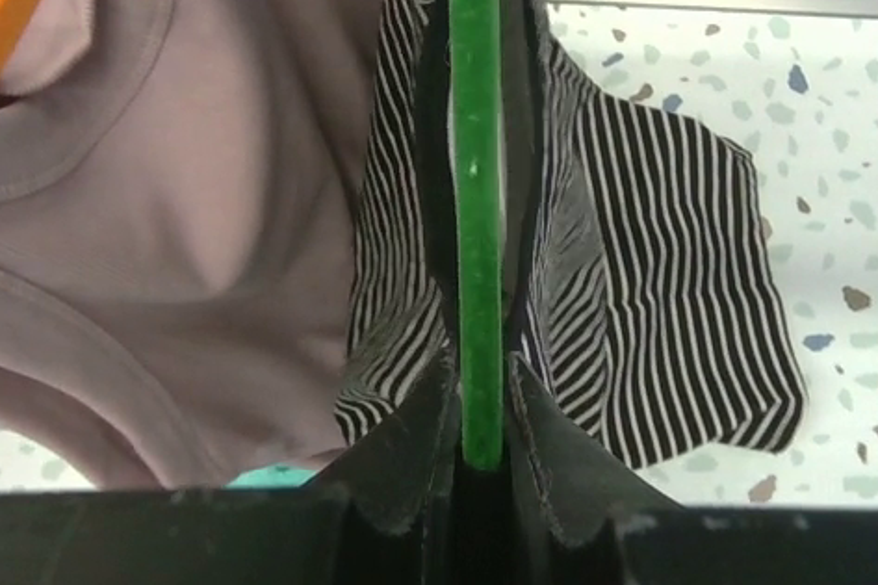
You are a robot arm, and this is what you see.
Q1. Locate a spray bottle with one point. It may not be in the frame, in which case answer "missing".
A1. missing

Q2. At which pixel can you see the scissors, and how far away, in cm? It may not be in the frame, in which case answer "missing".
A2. missing

